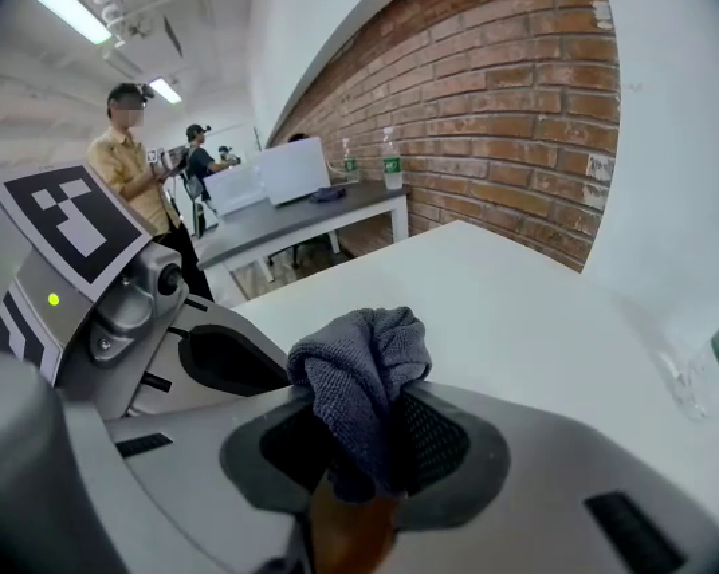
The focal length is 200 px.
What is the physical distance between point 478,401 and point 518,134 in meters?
0.542

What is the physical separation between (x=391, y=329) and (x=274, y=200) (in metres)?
0.902

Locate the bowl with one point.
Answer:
[345, 541]

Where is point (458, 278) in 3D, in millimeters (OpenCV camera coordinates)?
(132, -11, 253)

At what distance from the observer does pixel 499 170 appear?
391mm

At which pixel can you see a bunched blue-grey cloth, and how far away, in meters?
(365,384), 0.086 meters

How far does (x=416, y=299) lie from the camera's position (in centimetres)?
24.0

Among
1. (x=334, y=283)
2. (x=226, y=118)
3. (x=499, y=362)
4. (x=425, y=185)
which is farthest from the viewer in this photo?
(x=226, y=118)

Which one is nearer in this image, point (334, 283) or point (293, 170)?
point (334, 283)

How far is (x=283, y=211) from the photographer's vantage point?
2.501 feet

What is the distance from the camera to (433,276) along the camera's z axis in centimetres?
26.5

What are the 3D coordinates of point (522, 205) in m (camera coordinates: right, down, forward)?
(0.393, -0.192, 0.381)

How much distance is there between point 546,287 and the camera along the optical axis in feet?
0.664

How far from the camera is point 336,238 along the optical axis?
1.742m

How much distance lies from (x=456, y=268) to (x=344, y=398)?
0.250m

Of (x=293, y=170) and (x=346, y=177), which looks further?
(x=346, y=177)

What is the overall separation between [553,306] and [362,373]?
24.4 cm

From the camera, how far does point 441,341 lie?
0.188 metres

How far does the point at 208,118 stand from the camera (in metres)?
2.425
